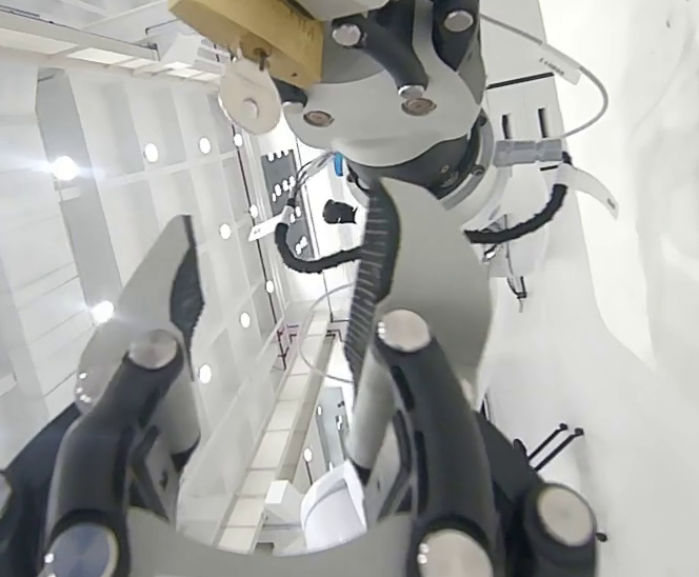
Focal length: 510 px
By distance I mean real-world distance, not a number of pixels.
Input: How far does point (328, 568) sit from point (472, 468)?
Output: 1 inch.
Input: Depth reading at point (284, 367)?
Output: 284 inches.
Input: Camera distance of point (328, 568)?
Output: 3 inches.
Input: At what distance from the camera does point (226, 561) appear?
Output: 3 inches.
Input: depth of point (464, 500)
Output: 3 inches.
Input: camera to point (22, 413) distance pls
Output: 144 inches.
